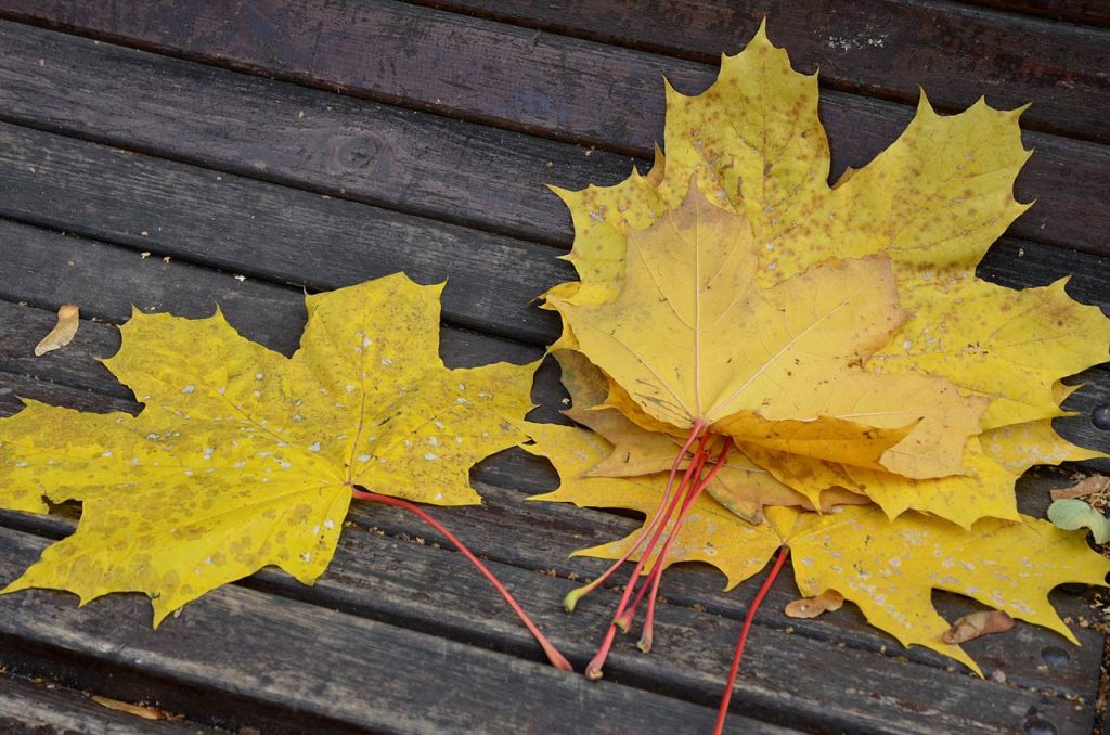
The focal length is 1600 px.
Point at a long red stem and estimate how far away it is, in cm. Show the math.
Position in the image: (648, 549)
Edges: (589, 678), (699, 426)
Size in the image = √((699 - 589)² + (678 - 426)²) = 275 px
Physical size ≈ 8.7 cm
Distance from the camera = focal length · physical size / size in the image = 1600 · 8.7 / 275 = 50.6 cm
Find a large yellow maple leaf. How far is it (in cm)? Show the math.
Position in the image: (769, 349)
Edges: (549, 299), (968, 435)
Size in the image = √((968 - 549)² + (435 - 299)²) = 441 px
Physical size ≈ 14.6 cm
Distance from the camera = focal length · physical size / size in the image = 1600 · 14.6 / 441 = 53.0 cm
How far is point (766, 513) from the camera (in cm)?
53.9
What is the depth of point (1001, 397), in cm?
55.0
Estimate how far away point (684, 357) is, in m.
0.53
